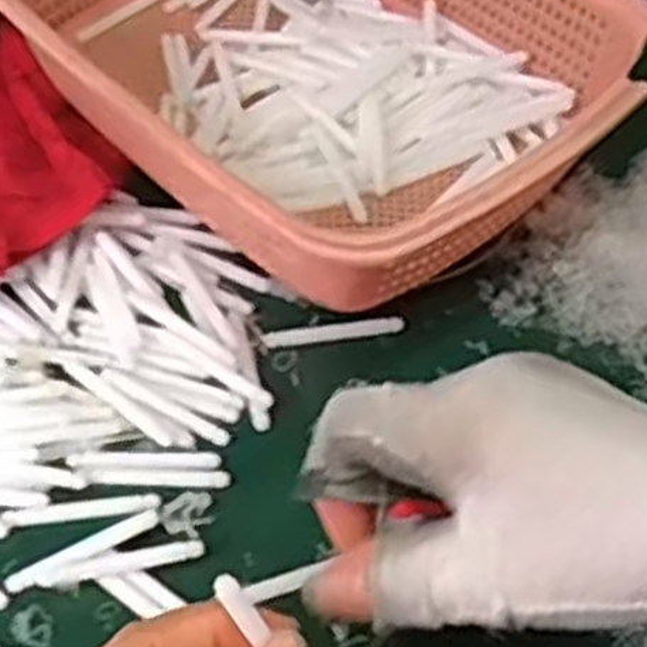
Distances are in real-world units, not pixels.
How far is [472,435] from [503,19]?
31.1cm

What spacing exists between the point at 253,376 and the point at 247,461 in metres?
0.04

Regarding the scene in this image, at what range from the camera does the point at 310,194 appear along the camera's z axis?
1.651 ft

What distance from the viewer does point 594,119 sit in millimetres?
448

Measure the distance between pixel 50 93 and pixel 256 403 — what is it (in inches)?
7.82

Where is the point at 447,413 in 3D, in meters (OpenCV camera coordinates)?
(0.034, 0.025, 0.309)

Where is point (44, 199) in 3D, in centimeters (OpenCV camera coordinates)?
(-12.3, -5.5, 47.9)

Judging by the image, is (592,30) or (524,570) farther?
(592,30)

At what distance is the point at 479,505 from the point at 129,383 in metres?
0.19

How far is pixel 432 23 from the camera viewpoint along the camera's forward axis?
56.1 cm

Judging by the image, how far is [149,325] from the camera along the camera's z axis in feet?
1.52

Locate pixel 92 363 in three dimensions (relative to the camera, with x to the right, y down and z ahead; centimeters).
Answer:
(-9.6, 1.7, 45.3)

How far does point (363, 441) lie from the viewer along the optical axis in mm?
319

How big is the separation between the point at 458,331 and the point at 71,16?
270 millimetres

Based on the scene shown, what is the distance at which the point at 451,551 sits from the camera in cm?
30.5

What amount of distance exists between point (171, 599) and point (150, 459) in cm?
5.7

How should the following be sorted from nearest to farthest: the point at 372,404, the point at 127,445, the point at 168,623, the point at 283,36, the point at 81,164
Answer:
the point at 168,623, the point at 372,404, the point at 127,445, the point at 81,164, the point at 283,36

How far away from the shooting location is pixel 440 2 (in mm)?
572

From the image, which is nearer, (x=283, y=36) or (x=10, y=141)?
(x=10, y=141)

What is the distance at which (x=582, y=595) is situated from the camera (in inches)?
11.49

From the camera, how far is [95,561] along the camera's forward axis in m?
0.40

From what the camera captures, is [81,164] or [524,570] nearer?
[524,570]

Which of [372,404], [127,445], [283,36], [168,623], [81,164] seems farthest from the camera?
[283,36]
